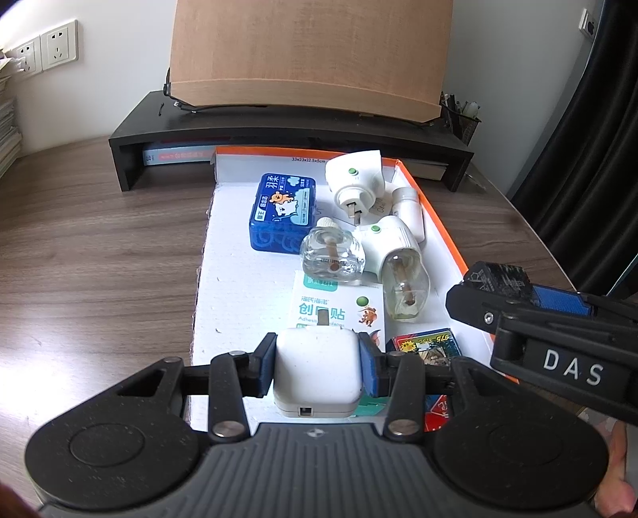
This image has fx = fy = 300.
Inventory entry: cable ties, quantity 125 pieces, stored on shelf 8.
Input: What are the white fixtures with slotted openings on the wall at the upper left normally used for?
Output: Supplying power to electrical devices
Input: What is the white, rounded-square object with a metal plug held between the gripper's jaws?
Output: A power adapter
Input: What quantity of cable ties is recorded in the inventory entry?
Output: The recorded quantity is 125 pieces.
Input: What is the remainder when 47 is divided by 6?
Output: The remainder is 5.
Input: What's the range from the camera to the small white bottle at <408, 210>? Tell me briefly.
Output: 0.291m or so.
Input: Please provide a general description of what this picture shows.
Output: A black gripper is positioned over a shallow white box of small household items on a wood-grain desk, with a black riser behind it.
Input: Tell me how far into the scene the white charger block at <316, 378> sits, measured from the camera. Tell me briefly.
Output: 0.120m or so.
